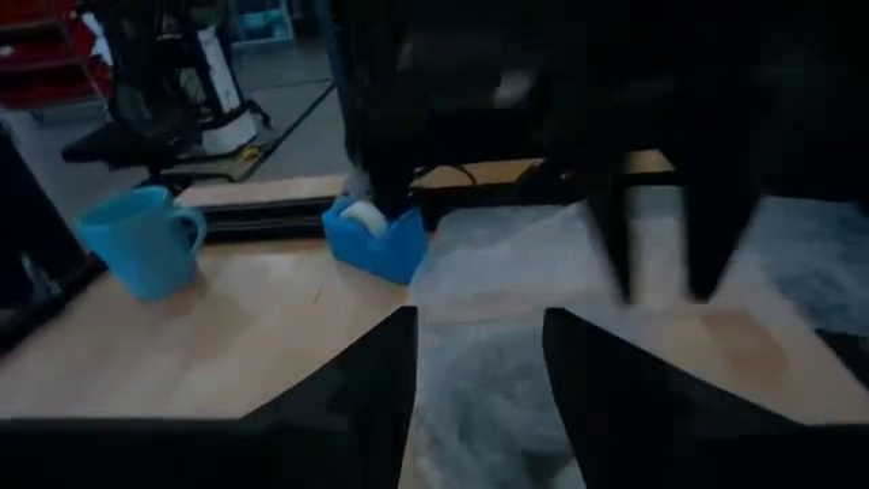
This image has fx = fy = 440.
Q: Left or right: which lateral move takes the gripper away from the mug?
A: Right.
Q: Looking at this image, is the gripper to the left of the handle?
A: No.
